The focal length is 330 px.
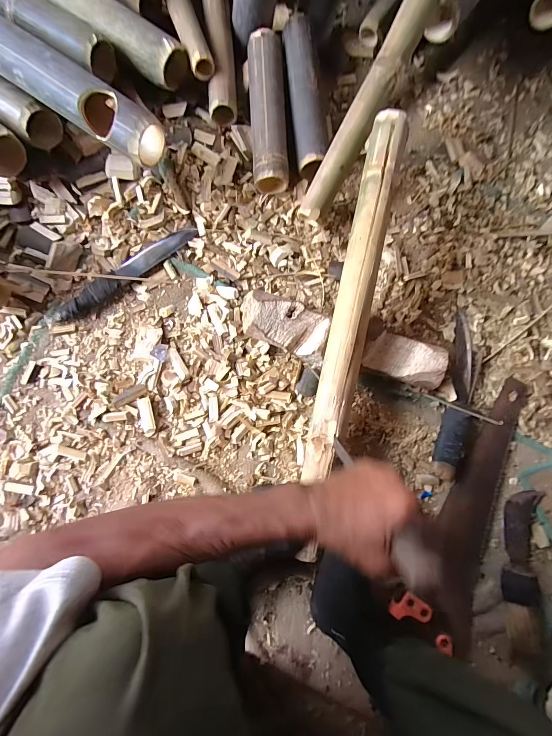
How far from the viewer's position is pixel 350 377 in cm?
48.1

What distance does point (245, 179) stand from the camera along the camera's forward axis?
1.921 feet

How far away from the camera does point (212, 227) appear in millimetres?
572

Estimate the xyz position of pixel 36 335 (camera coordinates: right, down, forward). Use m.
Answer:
(-0.390, -0.053, 0.539)

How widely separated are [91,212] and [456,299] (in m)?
0.652

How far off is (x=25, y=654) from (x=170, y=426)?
15.37 inches

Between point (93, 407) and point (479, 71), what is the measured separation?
934 millimetres

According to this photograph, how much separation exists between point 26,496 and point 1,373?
0.198m

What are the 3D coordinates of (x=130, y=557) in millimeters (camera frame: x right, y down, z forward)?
(-113, 146, 256)

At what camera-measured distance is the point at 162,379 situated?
0.542m

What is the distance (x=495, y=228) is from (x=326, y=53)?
0.450 m

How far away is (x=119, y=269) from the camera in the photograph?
0.554 m

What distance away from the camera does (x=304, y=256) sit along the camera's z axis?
570 millimetres

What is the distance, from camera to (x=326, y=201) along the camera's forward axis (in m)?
0.541

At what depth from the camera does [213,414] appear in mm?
546

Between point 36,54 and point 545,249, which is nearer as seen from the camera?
point 36,54

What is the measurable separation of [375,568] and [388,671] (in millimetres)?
143

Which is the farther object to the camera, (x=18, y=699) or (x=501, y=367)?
(x=501, y=367)

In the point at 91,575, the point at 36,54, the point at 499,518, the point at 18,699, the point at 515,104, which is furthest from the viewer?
the point at 515,104

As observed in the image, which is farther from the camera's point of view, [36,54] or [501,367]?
[501,367]

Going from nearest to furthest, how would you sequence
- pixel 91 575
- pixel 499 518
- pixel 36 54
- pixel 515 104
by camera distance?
1. pixel 91 575
2. pixel 36 54
3. pixel 499 518
4. pixel 515 104

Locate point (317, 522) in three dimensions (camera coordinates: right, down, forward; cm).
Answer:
(3.7, 14.0, 30.1)

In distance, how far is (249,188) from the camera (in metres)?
0.581
